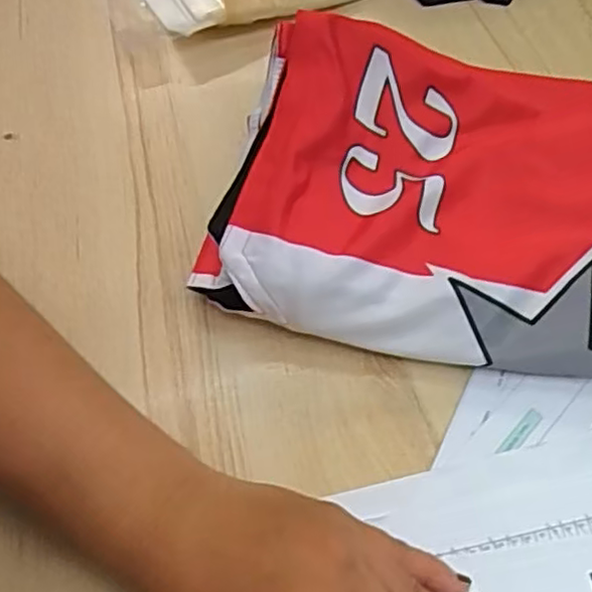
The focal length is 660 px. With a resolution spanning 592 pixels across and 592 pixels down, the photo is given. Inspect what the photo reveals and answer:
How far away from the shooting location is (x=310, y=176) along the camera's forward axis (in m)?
0.35

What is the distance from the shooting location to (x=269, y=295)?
33.9 centimetres

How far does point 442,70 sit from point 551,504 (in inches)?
9.76

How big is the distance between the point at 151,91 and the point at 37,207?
0.371 feet

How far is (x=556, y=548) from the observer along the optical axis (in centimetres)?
31.4

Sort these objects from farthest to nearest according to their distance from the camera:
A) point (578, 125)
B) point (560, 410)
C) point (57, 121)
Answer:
point (57, 121)
point (578, 125)
point (560, 410)

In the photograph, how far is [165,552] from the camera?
279mm

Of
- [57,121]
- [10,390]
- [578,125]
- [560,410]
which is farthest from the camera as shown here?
[57,121]

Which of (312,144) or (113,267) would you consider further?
(113,267)

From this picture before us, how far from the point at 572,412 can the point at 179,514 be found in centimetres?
20.2

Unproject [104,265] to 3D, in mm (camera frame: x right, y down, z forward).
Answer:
(-110, -20, 402)

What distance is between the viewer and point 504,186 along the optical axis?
36.5 cm

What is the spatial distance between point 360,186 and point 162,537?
197 mm

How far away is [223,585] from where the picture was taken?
10.48 inches

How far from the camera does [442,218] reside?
1.165ft

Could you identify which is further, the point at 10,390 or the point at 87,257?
the point at 87,257

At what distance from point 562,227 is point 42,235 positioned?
0.30 m

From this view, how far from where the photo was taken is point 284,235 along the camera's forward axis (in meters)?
0.34

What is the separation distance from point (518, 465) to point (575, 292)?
9.3 cm

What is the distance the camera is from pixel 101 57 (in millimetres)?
480

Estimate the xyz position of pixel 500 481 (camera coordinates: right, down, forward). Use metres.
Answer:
(0.102, 0.091, 0.331)

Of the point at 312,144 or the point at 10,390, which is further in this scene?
the point at 312,144

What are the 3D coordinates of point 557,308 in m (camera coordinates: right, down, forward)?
(0.137, 0.006, 0.338)
